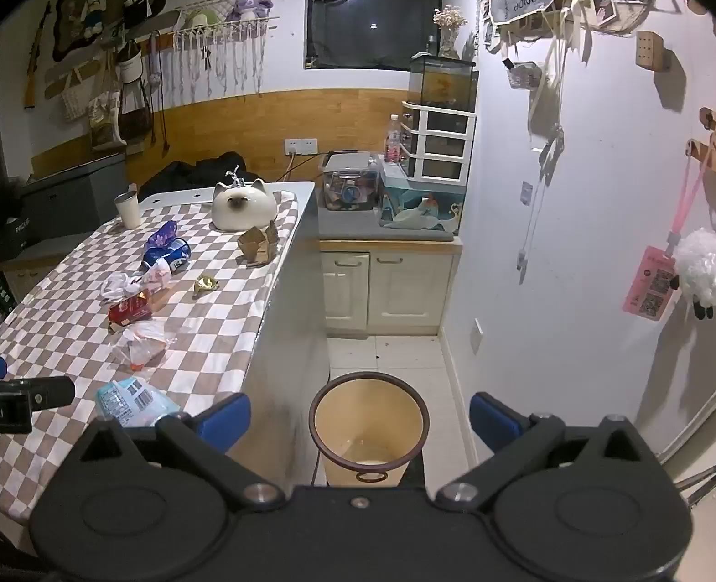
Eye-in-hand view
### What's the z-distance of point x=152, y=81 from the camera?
53.8 inches.

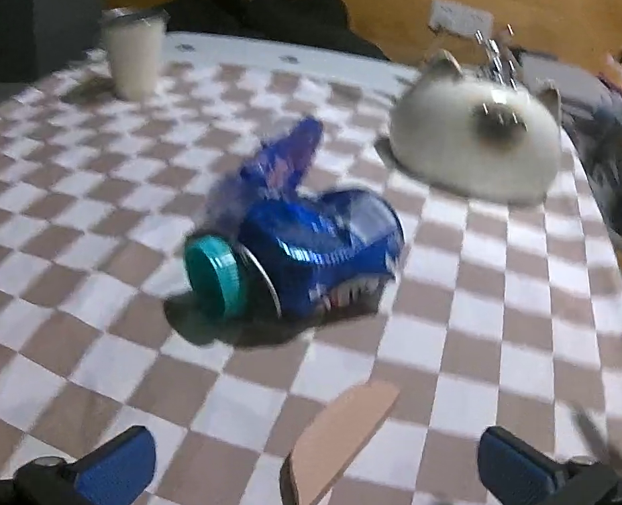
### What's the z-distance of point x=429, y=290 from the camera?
13.4 inches.

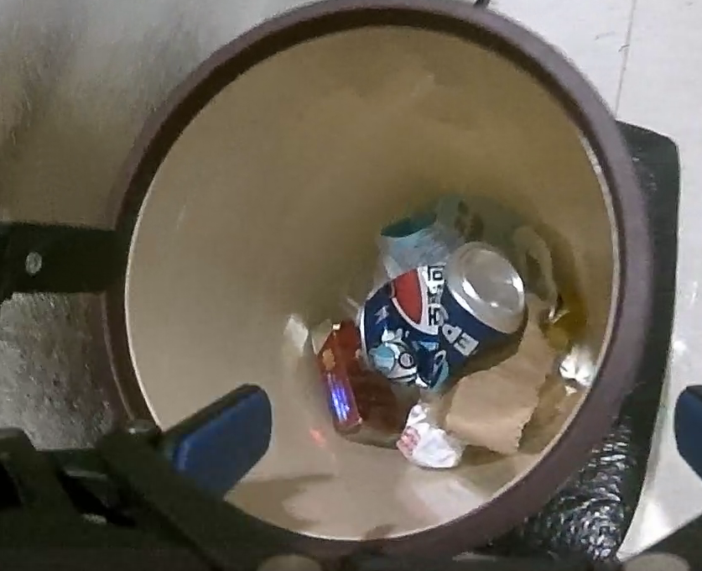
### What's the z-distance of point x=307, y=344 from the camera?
18.3 inches.

